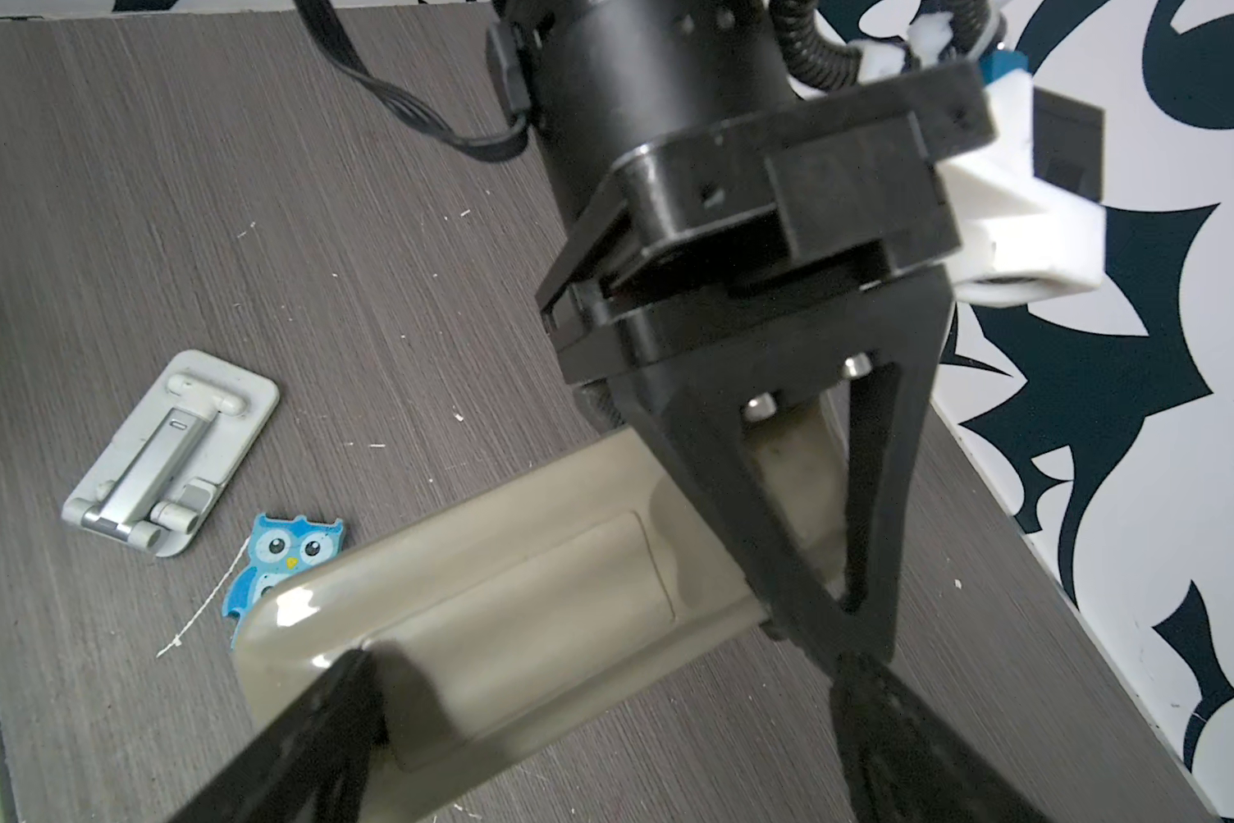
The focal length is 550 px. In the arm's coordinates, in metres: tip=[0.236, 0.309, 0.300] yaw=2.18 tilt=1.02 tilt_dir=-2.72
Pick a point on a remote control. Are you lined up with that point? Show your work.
Remote control: at (487, 613)
Where the gripper would land if it went straight down: (583, 679)
Error right in the picture ≈ -0.019 m
Error up in the picture ≈ 0.011 m
Picture right, in the arm's axes = (cos(yaw), sin(yaw)) = (cos(2.18), sin(2.18)) = (-0.572, 0.820)
Picture up, in the arm's axes = (-sin(yaw), cos(yaw)) = (-0.820, -0.572)
Move = error right * picture right + error up * picture up = -0.019 * (-0.572, 0.820) + 0.011 * (-0.820, -0.572) = (0.002, -0.022) m
New position = tip + move = (0.236, 0.309) + (0.002, -0.022) = (0.238, 0.287) m
Distance to move = sqrt(0.002^2 + (-0.022)^2) = 0.022 m
Lined up (within 0.02 m)? 0.022 >= 0.02, so no
